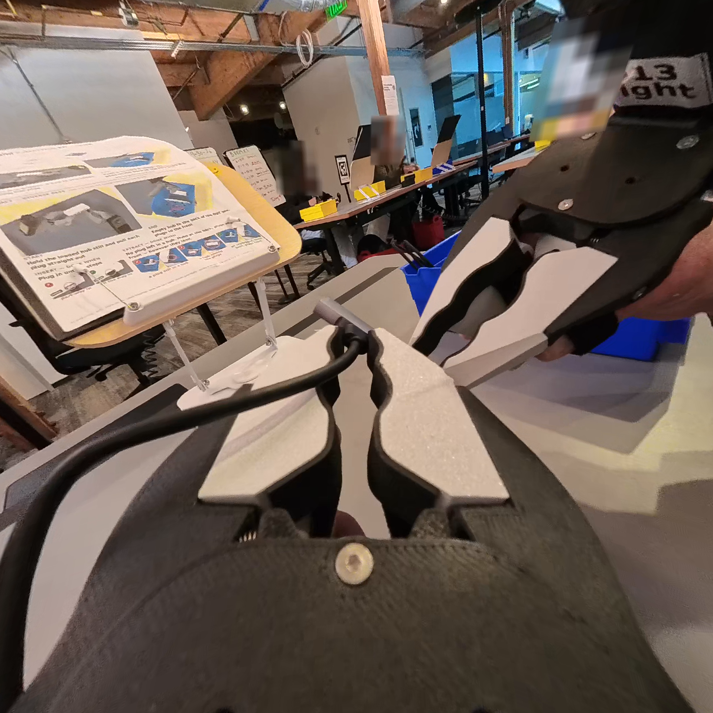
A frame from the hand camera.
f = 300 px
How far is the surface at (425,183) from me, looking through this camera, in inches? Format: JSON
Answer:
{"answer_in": 114.7}
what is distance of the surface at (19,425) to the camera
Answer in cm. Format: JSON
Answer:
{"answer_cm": 143.3}
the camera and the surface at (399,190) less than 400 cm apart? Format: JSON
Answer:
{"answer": true}
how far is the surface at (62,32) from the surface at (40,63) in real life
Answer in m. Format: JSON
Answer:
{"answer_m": 0.384}
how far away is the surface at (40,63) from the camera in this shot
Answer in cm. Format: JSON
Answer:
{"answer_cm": 301.3}
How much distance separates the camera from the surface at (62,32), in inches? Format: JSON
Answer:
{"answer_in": 116.1}
